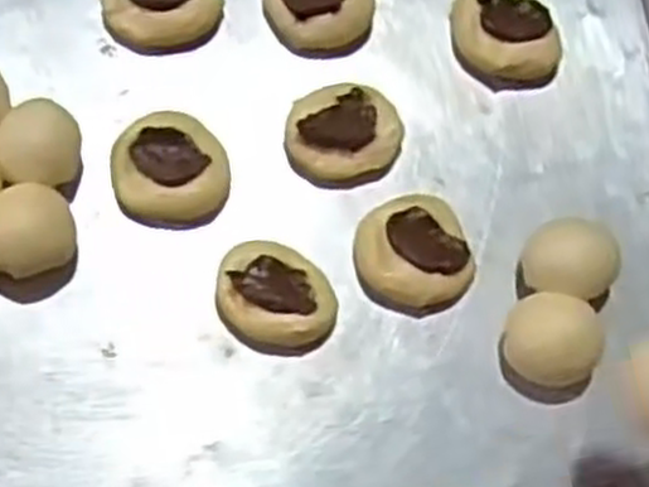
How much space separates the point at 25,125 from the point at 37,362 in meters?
0.11

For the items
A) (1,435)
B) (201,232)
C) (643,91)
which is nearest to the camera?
(1,435)

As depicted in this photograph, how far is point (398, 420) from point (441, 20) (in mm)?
206

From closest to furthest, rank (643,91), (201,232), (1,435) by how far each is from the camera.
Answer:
(1,435) < (201,232) < (643,91)

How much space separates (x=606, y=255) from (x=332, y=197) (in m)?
0.13

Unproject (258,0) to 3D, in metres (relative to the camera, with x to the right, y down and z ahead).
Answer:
(-0.034, -0.124, 0.507)

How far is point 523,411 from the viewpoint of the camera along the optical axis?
461 mm

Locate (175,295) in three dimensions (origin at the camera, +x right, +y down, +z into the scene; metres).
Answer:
(-0.069, 0.024, 0.452)

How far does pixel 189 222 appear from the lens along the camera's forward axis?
1.513 ft

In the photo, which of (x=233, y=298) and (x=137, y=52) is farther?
(x=137, y=52)

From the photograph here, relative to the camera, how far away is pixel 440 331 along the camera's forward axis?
0.47 m

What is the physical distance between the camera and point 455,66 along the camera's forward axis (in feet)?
1.67

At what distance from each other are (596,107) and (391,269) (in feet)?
0.47

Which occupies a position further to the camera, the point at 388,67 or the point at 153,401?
the point at 388,67

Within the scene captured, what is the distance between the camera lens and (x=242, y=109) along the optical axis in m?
0.49

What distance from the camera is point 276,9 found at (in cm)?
49.9

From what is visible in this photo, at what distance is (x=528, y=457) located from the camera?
1.496 feet

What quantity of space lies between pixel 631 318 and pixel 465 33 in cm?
16.0

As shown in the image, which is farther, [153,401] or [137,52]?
[137,52]

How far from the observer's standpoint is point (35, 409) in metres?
0.43

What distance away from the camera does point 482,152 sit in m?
0.50

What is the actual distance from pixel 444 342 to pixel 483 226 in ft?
0.20

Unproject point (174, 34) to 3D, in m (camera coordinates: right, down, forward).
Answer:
(-0.075, -0.104, 0.489)
